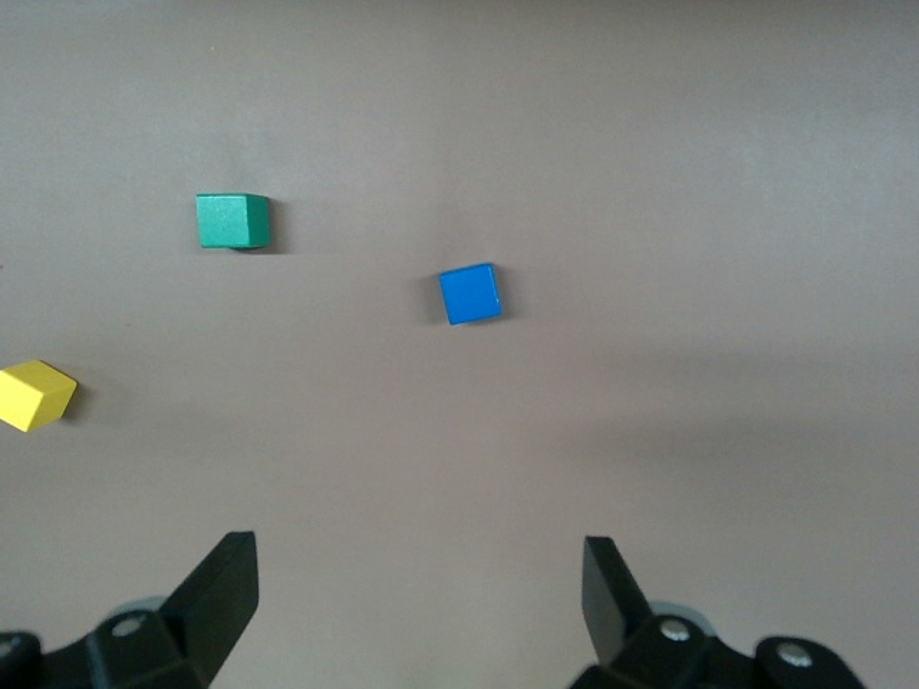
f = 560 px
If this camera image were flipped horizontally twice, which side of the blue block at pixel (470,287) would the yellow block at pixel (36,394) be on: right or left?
left
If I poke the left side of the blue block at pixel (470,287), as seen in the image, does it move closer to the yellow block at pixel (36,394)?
no
